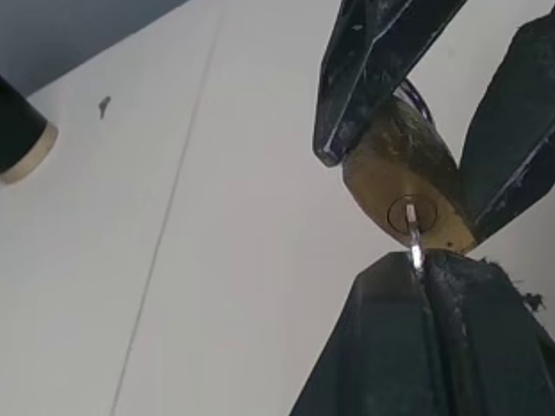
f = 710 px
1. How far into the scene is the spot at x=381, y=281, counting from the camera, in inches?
3.4
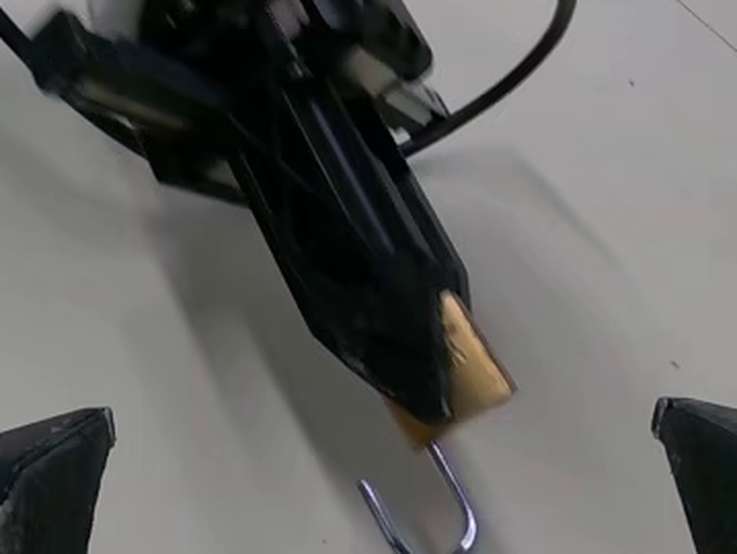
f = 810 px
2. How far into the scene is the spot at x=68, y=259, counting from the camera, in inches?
9.3
